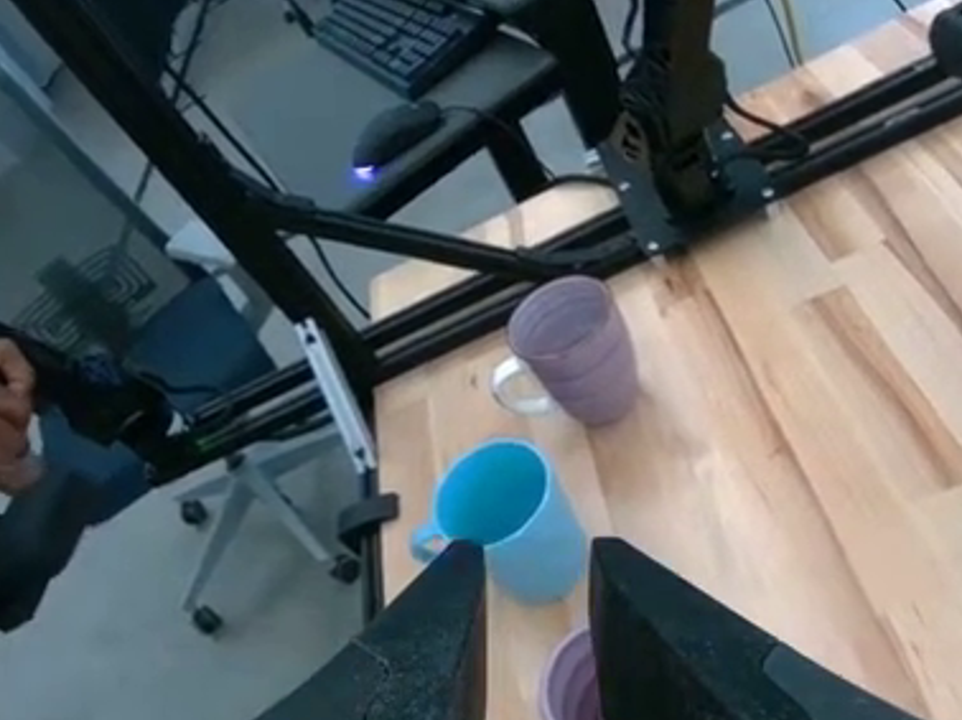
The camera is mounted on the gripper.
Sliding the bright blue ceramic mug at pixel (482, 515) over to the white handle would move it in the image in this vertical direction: up.
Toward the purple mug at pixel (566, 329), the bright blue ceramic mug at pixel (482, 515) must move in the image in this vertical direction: up.
